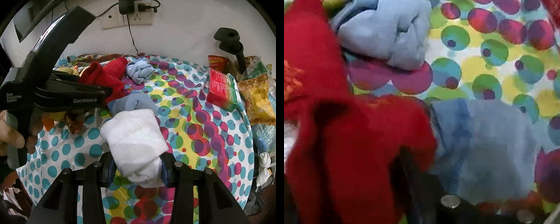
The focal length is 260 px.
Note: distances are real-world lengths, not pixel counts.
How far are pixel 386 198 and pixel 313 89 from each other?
6.8cm

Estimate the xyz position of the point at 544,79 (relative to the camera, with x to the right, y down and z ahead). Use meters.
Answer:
(0.098, -0.022, 0.185)

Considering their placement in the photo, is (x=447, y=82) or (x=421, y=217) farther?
(x=447, y=82)

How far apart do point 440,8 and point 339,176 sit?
0.170 meters

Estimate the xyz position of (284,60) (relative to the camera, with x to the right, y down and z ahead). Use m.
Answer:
(-0.073, -0.027, 0.121)

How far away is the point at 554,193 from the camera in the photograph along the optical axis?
0.156 meters

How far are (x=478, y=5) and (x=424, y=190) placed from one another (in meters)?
0.181

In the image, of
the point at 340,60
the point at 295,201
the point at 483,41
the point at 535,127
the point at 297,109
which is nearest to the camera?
the point at 295,201

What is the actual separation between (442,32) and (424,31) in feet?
0.128

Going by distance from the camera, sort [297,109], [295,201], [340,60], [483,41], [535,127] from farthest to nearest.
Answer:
1. [483,41]
2. [535,127]
3. [340,60]
4. [297,109]
5. [295,201]

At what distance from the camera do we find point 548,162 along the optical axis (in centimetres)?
16.4

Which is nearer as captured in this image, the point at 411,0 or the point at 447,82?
the point at 411,0

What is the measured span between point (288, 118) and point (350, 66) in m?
0.071

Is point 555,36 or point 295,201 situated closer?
point 295,201

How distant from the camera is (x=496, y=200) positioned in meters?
0.145

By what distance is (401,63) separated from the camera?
0.166m

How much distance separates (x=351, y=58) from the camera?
0.585 feet

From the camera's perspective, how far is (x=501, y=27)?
0.207m

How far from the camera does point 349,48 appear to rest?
167mm

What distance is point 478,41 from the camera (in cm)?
19.8

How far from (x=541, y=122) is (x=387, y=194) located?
13.3 cm

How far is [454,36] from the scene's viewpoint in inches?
7.78

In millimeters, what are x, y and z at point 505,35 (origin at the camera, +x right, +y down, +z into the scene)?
(74, -62, 204)
